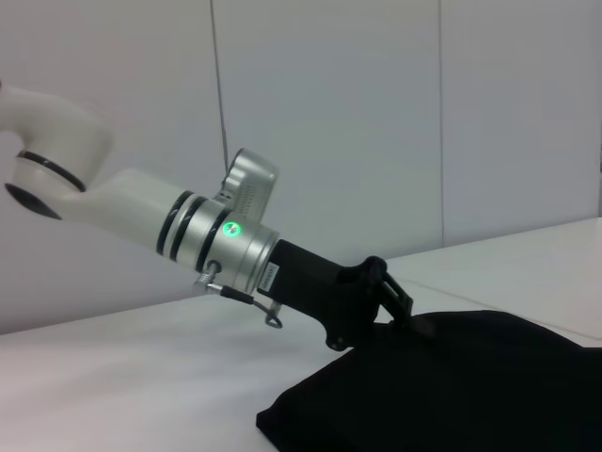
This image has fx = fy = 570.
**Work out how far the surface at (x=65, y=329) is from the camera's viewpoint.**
0.697 m

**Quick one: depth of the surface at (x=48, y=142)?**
0.486 m

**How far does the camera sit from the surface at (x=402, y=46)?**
0.909 m

